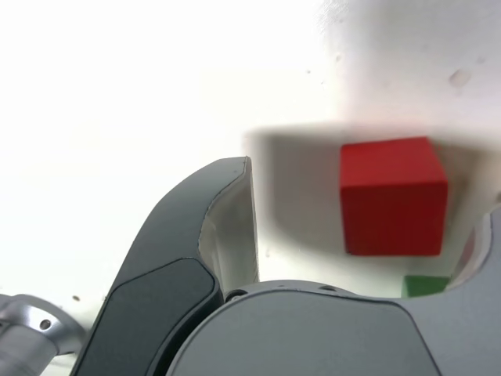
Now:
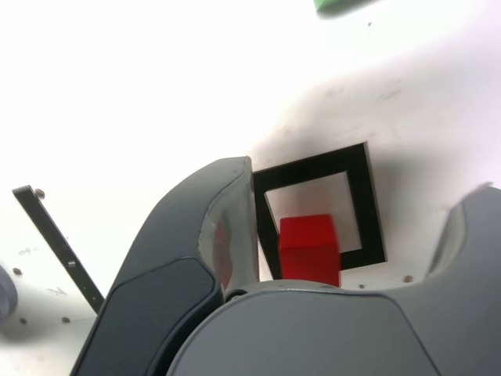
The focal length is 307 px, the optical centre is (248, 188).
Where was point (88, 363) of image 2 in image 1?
on the gripper
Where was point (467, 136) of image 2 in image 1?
out of view
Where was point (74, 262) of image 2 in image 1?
hidden
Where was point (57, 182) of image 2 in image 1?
hidden
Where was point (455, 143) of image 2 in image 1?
out of view
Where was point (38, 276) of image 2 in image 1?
hidden
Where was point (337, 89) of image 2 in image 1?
hidden
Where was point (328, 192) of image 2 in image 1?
out of view
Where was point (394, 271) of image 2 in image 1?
out of view
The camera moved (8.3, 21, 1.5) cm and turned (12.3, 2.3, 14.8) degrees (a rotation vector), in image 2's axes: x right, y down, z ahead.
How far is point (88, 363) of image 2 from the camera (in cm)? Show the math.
Same point in image 1: it moves with the camera, so can't triangulate
Estimated depth ≈ 5.7 cm
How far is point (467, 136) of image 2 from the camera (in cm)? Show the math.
Same point in image 1: out of view, so can't triangulate
Estimated depth ≈ 20.4 cm
